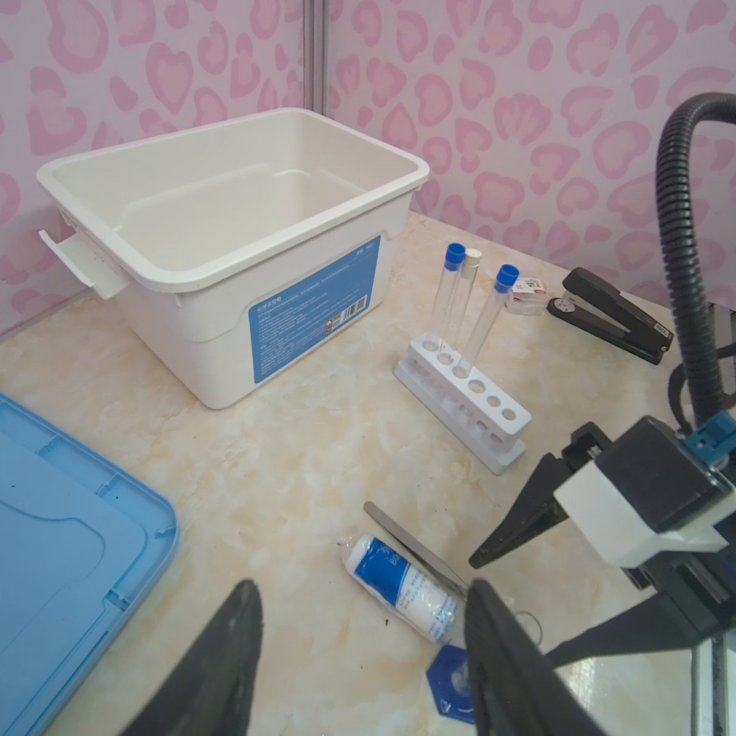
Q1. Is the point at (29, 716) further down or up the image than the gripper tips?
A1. Down.

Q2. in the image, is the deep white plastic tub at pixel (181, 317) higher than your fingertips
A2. Yes.

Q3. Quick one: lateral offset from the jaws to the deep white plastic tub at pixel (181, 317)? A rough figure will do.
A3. 13 centimetres left.

